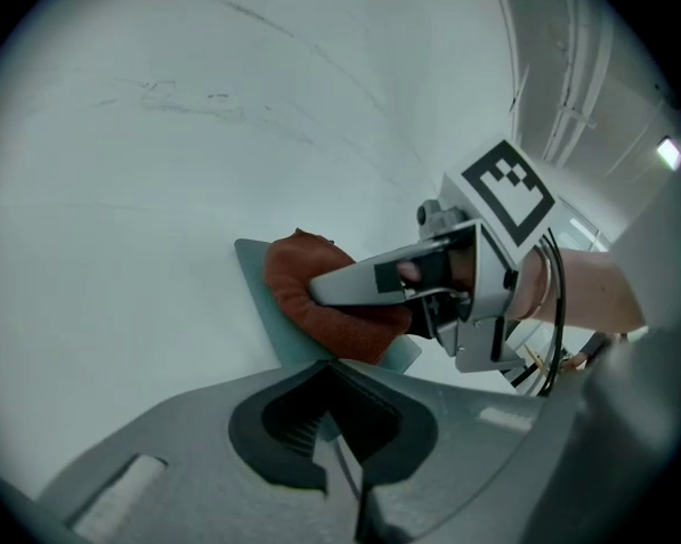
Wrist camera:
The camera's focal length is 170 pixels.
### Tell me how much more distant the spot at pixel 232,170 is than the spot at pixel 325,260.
0.063m.

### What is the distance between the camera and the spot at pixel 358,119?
0.267m.

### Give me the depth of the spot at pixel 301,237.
0.160m.

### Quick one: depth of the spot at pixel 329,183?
0.326m.

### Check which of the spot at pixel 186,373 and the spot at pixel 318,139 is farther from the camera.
The spot at pixel 318,139.

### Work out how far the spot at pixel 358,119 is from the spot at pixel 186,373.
0.429m.

